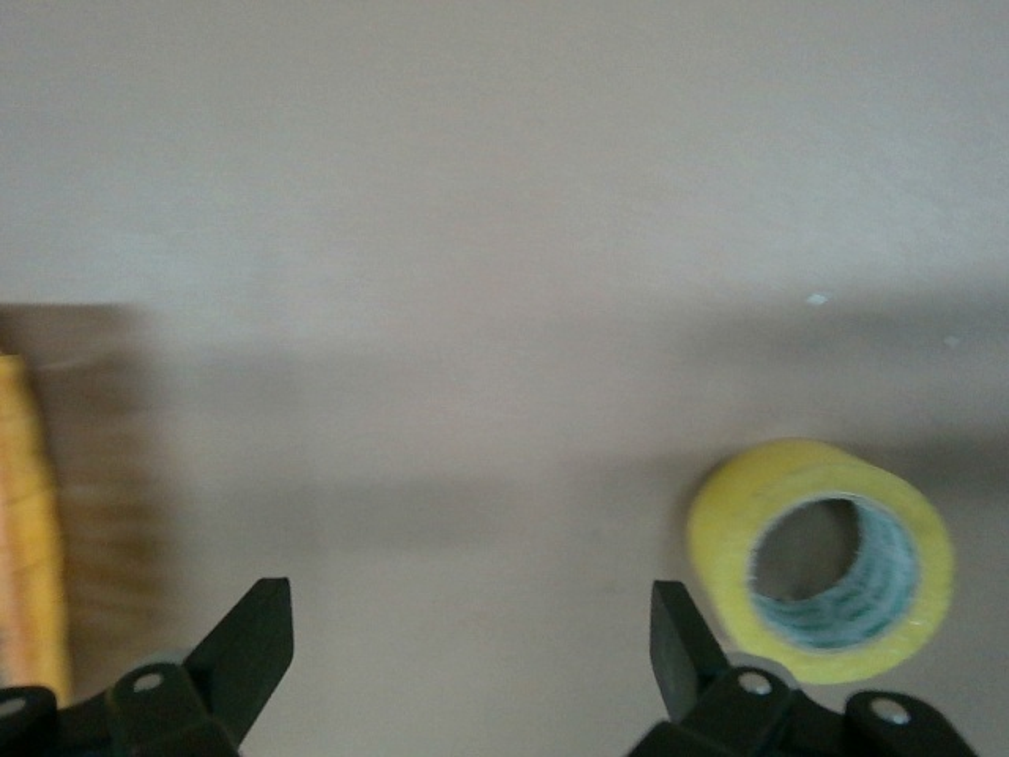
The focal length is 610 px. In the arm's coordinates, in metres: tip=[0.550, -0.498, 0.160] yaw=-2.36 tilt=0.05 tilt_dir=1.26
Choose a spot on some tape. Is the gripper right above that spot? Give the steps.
Tape: at (842, 634)
Spot straight below the gripper: (503, 466)
Error right in the image ≈ 0.164 m
Error up in the image ≈ -0.074 m
Image right, in the arm's axes = (cos(yaw), sin(yaw)) = (cos(-2.36), sin(-2.36)) = (-0.710, -0.704)
Image up, in the arm's axes = (-sin(yaw), cos(yaw)) = (0.704, -0.710)
Move = error right × image right + error up × image up = 0.164 × (-0.710, -0.704) + (-0.074) × (0.704, -0.710) = (-0.169, -0.063) m
Goal = tip + move = (0.550, -0.498) + (-0.169, -0.063) = (0.381, -0.561) m
Distance to move = √((-0.169)² + (-0.063)²) = 0.180 m
Lined up (within 0.02 m)? 0.180 ≥ 0.02, so no
